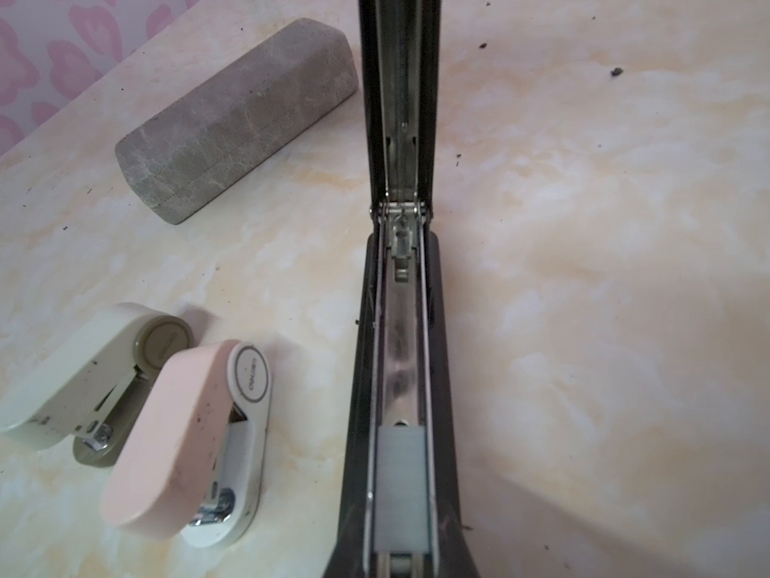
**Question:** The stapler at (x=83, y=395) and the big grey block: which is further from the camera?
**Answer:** the big grey block

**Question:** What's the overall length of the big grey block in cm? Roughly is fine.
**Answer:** about 15 cm

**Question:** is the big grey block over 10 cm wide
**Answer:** no

